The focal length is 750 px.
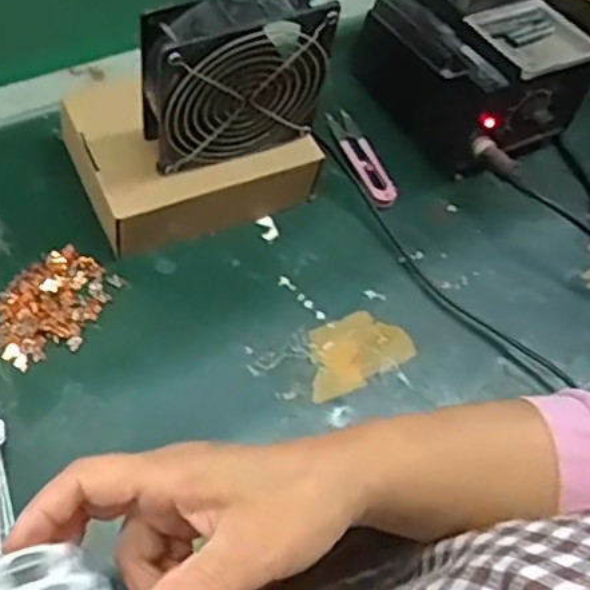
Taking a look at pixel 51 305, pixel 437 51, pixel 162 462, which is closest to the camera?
pixel 162 462

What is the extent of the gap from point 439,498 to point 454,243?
0.257 meters

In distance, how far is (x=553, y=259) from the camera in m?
0.606

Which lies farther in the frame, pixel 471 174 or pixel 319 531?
pixel 471 174

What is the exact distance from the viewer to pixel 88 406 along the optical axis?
1.559 ft

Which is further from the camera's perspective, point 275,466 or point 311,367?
point 311,367

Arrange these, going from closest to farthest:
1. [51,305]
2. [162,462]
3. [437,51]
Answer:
[162,462], [51,305], [437,51]

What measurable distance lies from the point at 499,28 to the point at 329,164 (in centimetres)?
15.5

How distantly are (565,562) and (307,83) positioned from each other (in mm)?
317

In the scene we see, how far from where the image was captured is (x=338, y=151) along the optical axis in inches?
24.32

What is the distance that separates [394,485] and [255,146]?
0.883 feet

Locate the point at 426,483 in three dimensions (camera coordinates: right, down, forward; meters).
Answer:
(0.055, 0.083, 0.369)

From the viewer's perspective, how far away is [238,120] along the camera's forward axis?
0.504m

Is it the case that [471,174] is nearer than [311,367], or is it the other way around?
[311,367]

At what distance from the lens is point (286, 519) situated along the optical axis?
1.067 feet

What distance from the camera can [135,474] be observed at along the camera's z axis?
31.6 centimetres

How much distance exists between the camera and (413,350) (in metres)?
0.547

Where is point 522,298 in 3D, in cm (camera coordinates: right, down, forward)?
(15.3, -0.1, 57.4)

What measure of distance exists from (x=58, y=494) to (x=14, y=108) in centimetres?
38.0

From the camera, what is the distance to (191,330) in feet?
1.720

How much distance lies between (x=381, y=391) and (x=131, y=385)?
0.163 m

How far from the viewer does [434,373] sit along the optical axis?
0.543 meters

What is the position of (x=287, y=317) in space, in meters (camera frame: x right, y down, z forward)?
(-0.008, 0.014, 0.540)
